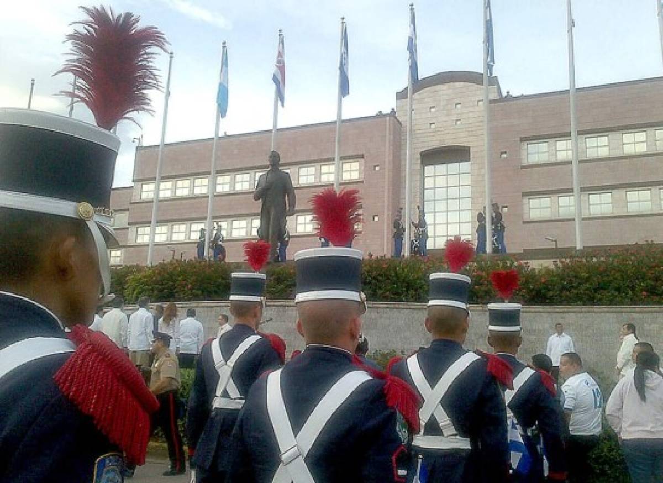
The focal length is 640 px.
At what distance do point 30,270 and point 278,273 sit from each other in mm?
14928

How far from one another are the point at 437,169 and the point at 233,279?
99.4 ft

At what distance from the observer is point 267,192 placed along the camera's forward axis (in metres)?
16.0

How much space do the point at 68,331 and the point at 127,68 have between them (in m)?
0.86

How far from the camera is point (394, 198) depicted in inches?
1366

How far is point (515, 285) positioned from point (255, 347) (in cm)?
261

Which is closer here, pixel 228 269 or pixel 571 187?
pixel 228 269

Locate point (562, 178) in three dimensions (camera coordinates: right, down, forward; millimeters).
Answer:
(11242, -3056, 31266)

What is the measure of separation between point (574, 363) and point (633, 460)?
4.49ft

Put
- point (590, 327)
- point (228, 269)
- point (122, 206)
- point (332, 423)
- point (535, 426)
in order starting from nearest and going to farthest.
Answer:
point (332, 423), point (535, 426), point (590, 327), point (228, 269), point (122, 206)

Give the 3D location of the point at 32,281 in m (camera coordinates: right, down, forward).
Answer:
(-0.71, 0.09, 1.51)

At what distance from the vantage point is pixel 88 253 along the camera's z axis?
1.58 metres

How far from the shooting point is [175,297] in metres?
17.7

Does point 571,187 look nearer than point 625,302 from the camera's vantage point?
No

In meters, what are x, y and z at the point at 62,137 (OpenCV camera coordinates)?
(-0.67, -0.26, 1.60)

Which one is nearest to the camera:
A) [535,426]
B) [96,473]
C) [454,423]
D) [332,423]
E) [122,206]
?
[96,473]

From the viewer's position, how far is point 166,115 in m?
26.8

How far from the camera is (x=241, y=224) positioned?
39625 millimetres

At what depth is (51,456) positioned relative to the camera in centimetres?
129

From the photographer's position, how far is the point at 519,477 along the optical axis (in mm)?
4785

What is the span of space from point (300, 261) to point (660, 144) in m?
31.5

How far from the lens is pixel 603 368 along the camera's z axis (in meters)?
13.8

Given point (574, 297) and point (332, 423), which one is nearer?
point (332, 423)
